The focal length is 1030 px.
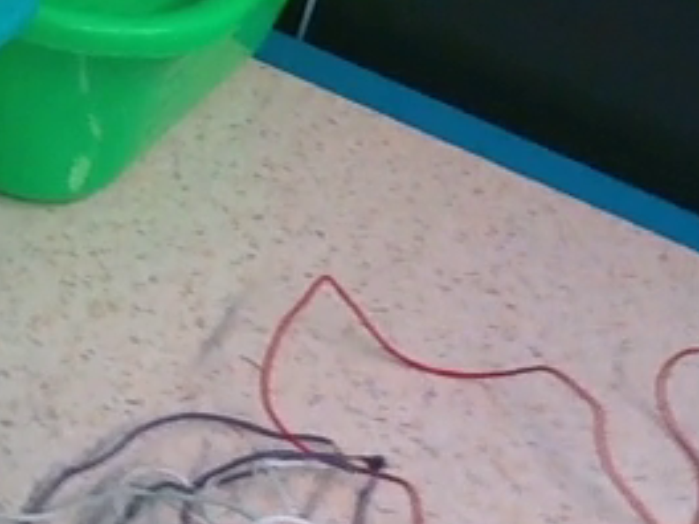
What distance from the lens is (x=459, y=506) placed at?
13.08 inches

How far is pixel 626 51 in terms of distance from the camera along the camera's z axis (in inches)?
20.78

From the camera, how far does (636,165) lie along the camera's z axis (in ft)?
1.830

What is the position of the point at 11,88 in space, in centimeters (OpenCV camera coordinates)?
(-10.8, -5.5, 32.7)

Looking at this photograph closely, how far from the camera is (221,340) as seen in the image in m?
0.357

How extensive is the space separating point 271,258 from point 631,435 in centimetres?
15.1

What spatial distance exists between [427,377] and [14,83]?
175 mm

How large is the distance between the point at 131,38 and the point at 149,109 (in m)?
0.062

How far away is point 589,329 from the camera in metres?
0.430

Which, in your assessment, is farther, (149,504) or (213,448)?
(213,448)

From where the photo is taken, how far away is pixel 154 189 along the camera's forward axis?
1.348 feet

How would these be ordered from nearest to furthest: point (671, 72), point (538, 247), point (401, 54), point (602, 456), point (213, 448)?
point (213, 448), point (602, 456), point (538, 247), point (671, 72), point (401, 54)

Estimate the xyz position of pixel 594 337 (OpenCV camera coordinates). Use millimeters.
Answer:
(100, 31, 428)

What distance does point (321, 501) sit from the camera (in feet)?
1.037

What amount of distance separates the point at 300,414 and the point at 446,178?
7.15 inches

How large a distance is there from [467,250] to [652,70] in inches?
6.26

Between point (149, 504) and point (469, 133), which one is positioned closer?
point (149, 504)

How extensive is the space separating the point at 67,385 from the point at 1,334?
1.15 inches

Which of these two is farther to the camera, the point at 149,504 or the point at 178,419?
the point at 178,419

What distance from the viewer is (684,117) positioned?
1.761ft

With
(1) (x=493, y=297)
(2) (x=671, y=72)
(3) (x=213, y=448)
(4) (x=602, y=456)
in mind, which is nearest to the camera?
(3) (x=213, y=448)

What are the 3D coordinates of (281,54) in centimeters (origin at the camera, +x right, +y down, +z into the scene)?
(-3.6, -10.8, 54.4)

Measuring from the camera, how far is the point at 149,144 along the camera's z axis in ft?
1.322
